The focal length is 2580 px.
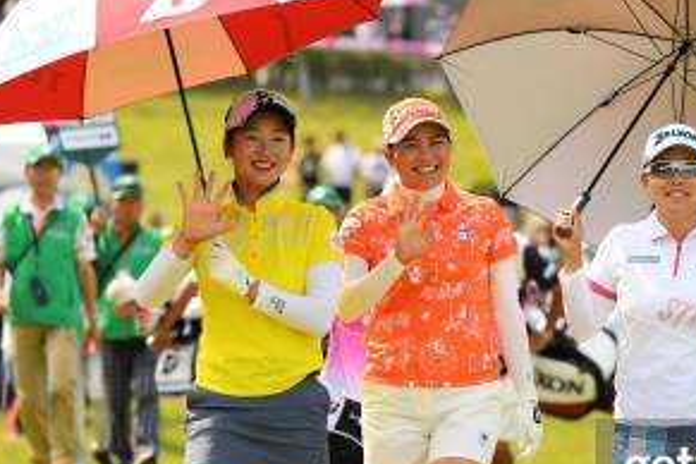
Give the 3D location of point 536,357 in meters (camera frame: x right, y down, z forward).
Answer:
(1.21, 0.80, 16.44)

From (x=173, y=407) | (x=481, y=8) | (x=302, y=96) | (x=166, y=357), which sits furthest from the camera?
(x=302, y=96)

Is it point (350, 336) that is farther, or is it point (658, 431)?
point (350, 336)

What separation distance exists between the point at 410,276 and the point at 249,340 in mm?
650

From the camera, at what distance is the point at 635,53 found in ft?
35.1

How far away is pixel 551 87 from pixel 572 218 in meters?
1.24

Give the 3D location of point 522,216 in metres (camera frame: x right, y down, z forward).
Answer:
(1.71, -0.15, 25.22)

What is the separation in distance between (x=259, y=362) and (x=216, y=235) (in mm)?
486

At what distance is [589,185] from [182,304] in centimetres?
254

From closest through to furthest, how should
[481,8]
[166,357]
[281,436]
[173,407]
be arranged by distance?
[281,436], [481,8], [166,357], [173,407]

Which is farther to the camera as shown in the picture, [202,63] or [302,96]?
[302,96]

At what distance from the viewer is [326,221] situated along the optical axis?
31.1 ft

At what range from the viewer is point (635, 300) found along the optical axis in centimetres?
958

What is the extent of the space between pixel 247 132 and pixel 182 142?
35.1 metres

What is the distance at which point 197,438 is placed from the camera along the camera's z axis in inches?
361

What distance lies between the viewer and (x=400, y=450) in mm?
9392

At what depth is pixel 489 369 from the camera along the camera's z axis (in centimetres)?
944

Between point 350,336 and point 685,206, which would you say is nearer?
point 685,206

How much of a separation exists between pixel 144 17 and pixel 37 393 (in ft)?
26.8

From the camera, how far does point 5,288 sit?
55.0 ft

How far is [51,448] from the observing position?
16.6 metres

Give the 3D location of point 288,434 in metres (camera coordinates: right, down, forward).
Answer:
(-0.21, 0.72, 9.19)

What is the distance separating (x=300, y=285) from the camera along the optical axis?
9.27m
